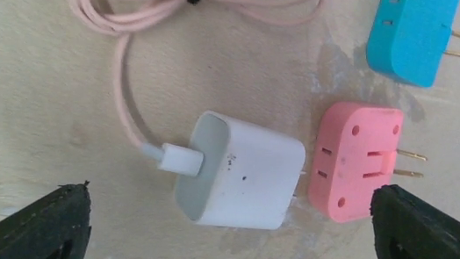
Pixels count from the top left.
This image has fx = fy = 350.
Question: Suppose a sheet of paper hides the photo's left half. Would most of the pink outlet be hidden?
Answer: No.

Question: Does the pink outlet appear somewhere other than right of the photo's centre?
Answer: No.

